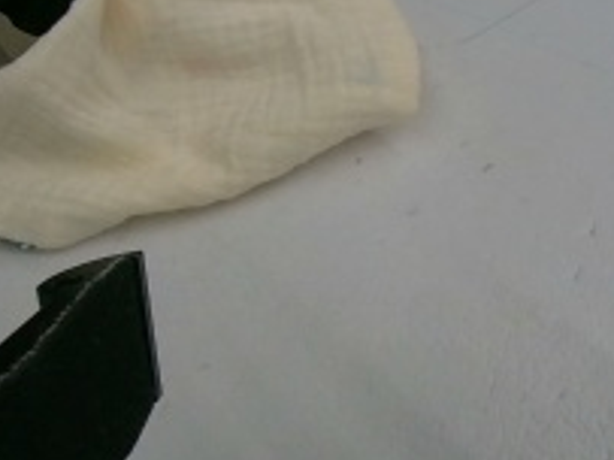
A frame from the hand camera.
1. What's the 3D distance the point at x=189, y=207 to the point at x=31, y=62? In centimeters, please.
6.3 cm
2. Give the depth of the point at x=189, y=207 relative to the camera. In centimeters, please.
22.4 cm
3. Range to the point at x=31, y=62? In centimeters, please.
20.9 cm
